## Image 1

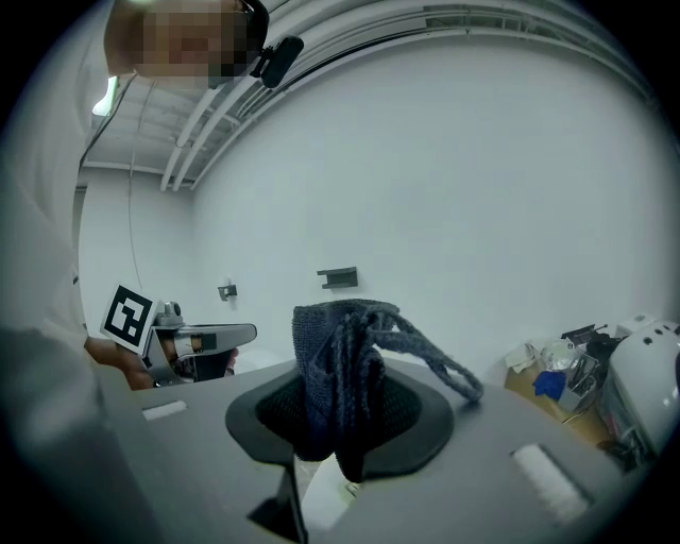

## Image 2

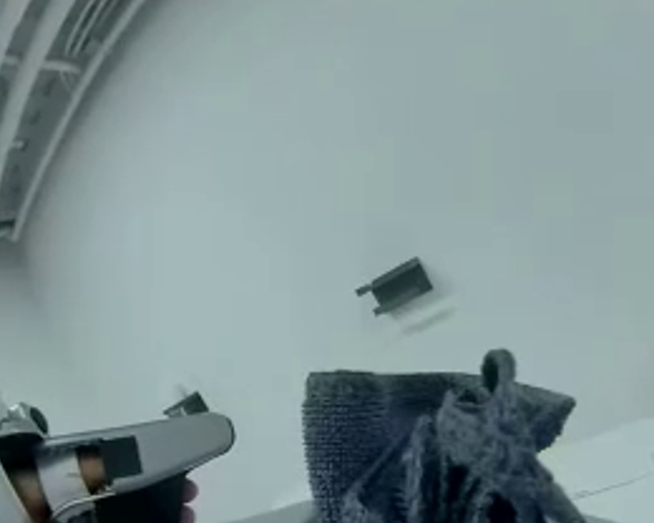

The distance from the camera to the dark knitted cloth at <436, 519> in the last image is fifty-two millimetres.
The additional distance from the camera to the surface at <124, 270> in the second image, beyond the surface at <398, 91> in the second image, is seven hundred sixty-nine millimetres.
